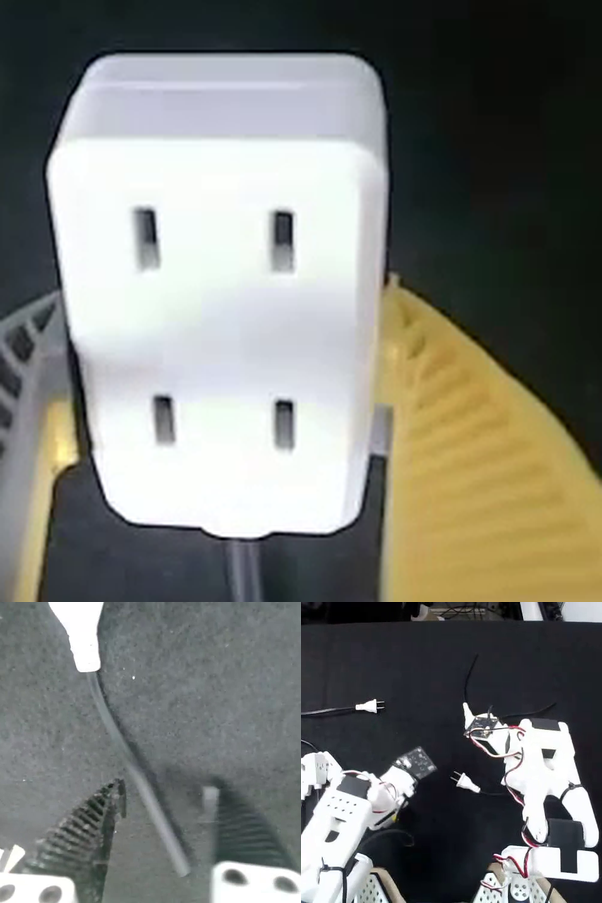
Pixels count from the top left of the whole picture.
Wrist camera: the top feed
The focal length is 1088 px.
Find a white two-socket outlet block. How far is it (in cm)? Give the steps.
Location: (219, 243)
Edge pixels: (63, 297), (380, 297)
Size in pixels = 380 - 63 = 317 px
Actual size: about 3.2 cm
Distance = focal length * actual size / size in pixels = 1088 * 3.2 / 317 = 11.0 cm
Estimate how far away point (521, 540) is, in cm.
9.2
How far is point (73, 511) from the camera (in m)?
0.158
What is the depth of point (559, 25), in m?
0.130
